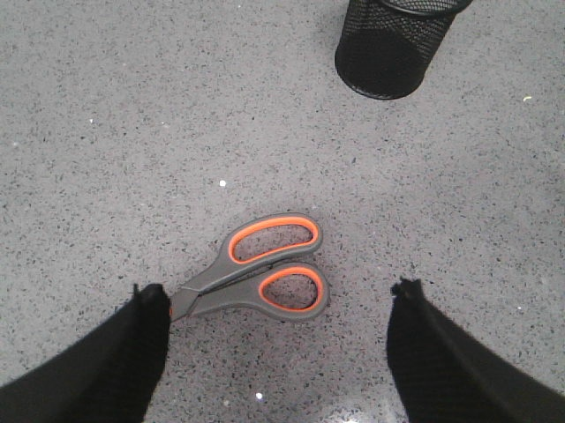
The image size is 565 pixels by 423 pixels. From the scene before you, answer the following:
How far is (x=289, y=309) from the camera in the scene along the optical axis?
29.0cm

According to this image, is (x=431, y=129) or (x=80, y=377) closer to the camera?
(x=80, y=377)

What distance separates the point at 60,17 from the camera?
392 millimetres

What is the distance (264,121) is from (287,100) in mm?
29

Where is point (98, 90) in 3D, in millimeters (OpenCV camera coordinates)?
(-153, -86, 363)

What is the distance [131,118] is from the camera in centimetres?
35.4

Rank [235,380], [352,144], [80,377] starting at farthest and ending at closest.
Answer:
1. [352,144]
2. [235,380]
3. [80,377]

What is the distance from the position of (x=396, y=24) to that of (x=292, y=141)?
0.379ft

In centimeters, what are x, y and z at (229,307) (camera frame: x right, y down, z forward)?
(-3.6, 7.6, 29.2)

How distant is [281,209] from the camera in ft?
1.09

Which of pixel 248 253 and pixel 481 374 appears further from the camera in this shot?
pixel 248 253

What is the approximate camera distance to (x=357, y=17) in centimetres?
32.9

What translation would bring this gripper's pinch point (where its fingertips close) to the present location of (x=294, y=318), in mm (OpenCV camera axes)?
(8, 49, 169)

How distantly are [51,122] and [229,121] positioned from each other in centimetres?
13.9

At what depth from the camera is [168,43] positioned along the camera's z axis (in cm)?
39.0

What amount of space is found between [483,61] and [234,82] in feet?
0.77

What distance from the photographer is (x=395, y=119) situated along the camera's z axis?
14.72 inches

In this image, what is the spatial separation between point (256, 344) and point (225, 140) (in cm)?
15.9

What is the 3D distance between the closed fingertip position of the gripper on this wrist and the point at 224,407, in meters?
0.19

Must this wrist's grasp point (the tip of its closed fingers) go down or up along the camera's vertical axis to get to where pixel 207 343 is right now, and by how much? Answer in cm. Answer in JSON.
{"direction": "down", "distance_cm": 6.5}

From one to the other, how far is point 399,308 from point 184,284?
211 mm

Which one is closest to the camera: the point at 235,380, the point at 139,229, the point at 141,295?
the point at 141,295

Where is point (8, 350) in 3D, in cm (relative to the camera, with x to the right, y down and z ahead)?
(-17.2, 9.8, 27.5)

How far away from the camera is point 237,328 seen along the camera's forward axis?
0.29 meters

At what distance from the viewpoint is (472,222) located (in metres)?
0.34

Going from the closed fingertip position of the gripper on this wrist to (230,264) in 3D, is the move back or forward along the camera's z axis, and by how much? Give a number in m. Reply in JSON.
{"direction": "forward", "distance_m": 0.182}
